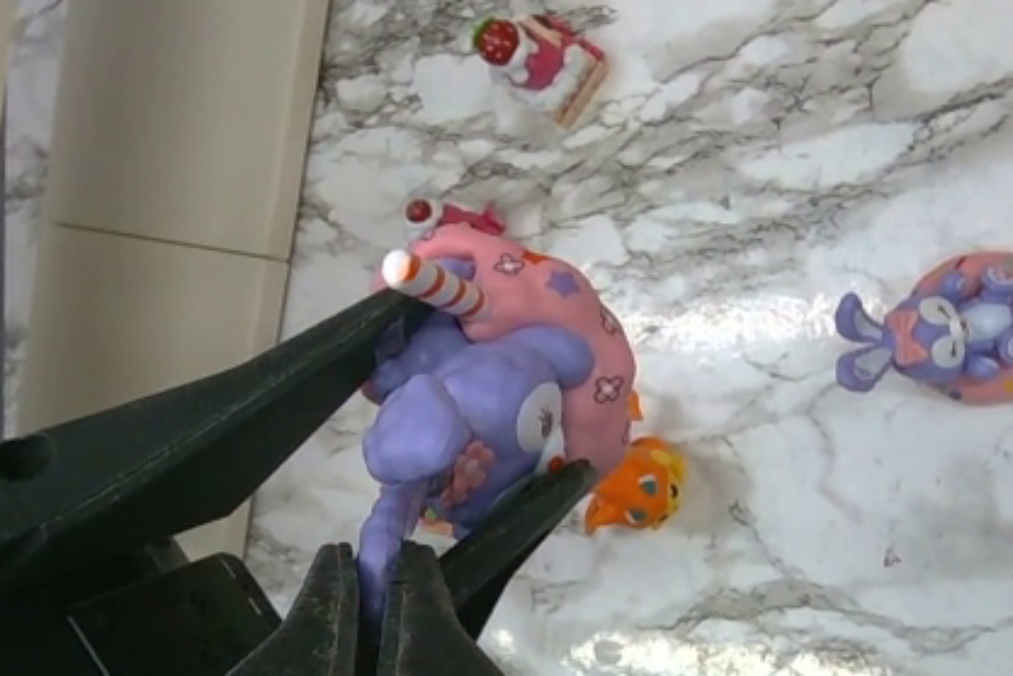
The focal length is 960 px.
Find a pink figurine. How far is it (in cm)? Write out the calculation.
Location: (552, 69)
Edges: (515, 91), (561, 23)
Apparent span = √((561 − 515)² + (91 − 23)²) = 82 px
True span ≈ 4.3 cm
Distance from the camera = focal length × true span ÷ apparent span = 960 × 4.3 ÷ 82 = 50.3 cm
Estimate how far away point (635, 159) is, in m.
0.489
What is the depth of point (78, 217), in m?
0.707
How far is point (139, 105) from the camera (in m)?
0.666
